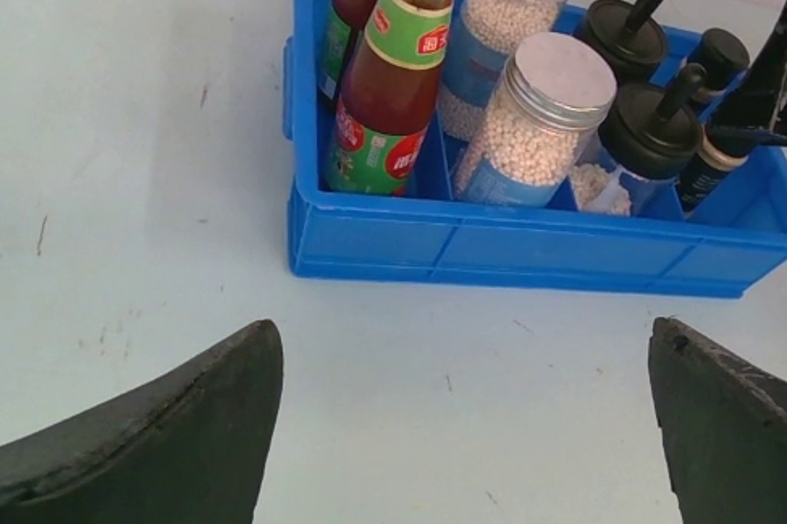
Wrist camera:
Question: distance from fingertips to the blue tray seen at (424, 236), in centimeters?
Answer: 24.9 cm, roughly.

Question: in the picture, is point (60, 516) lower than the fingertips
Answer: Yes.

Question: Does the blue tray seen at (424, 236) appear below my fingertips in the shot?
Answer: No.

